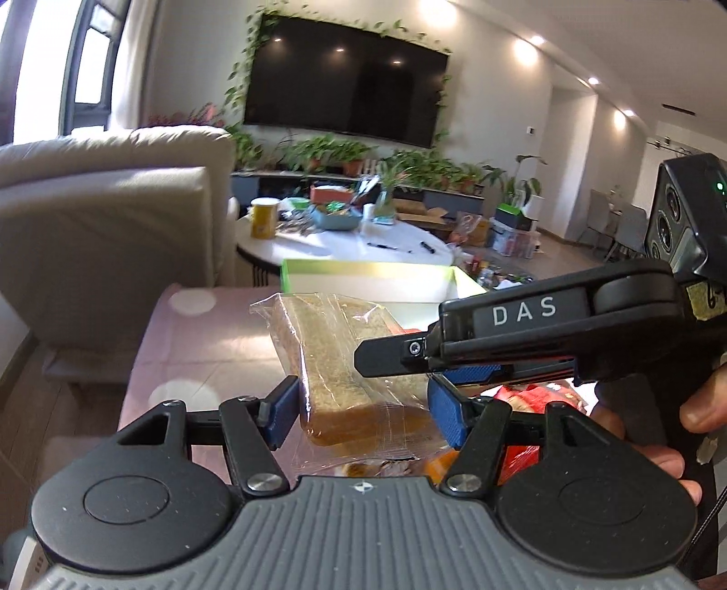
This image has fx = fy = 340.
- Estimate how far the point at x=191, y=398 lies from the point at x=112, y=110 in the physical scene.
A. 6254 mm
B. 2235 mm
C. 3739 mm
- B
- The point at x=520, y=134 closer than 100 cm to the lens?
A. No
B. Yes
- A
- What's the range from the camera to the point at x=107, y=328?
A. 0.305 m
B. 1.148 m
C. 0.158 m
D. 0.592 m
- D
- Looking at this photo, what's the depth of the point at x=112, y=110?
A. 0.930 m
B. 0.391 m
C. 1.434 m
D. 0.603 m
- C
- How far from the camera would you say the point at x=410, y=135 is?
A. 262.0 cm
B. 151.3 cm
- A
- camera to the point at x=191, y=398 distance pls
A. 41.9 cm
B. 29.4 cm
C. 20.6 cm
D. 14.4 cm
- B
